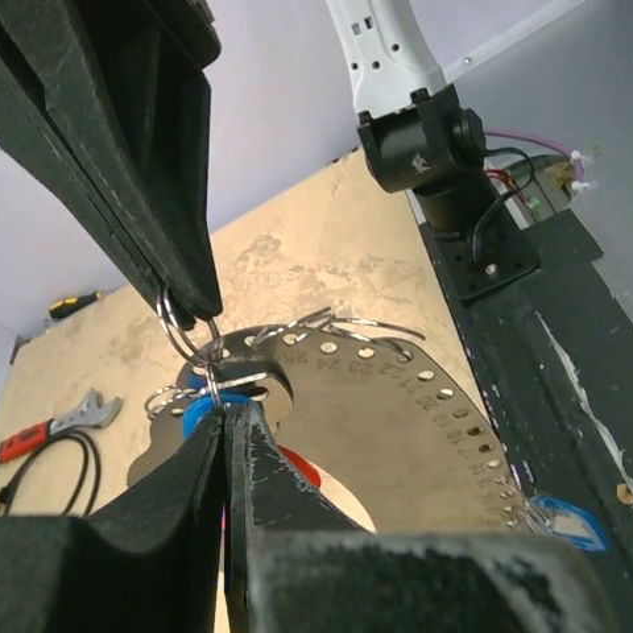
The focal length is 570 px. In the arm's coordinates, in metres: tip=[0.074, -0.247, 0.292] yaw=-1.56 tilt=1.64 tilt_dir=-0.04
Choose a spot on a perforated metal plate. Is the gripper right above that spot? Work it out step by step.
Perforated metal plate: pixel (387, 425)
Spot straight below the gripper: below the picture
Offset right in the picture ≈ 0.024 m
Offset up in the picture ≈ 0.015 m
Picture right, in the arm's axes = (cos(yaw), sin(yaw)) = (cos(-1.56), sin(-1.56)) = (0.011, -1.000)
Picture up, in the arm's axes = (-sin(yaw), cos(yaw)) = (1.000, 0.011)
Move = offset right × picture right + offset up × picture up = 0.024 × (0.011, -1.000) + 0.015 × (1.000, 0.011) = (0.015, -0.024) m
Goal = tip + move = (0.074, -0.247) + (0.015, -0.024) = (0.089, -0.271) m
Distance to move = √(0.015² + (-0.024)²) = 0.028 m
Lined up (within 0.02 m)? 0.028 ≥ 0.02, so no
